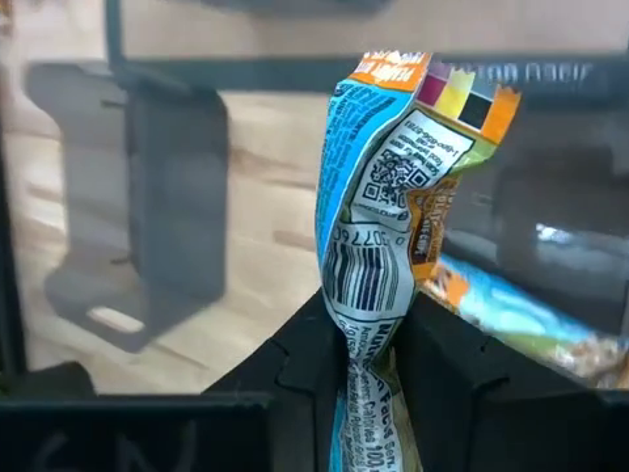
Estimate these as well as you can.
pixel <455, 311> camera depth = 22.3 centimetres.
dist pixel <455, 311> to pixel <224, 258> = 19.7 centimetres.
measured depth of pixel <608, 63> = 19.2 centimetres.
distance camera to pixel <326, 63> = 27.3 centimetres.
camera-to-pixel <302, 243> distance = 31.0 centimetres.
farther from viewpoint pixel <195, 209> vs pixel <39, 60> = Pixel <39, 60>.
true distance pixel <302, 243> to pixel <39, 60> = 35.7 centimetres.
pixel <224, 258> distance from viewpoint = 35.3 centimetres.
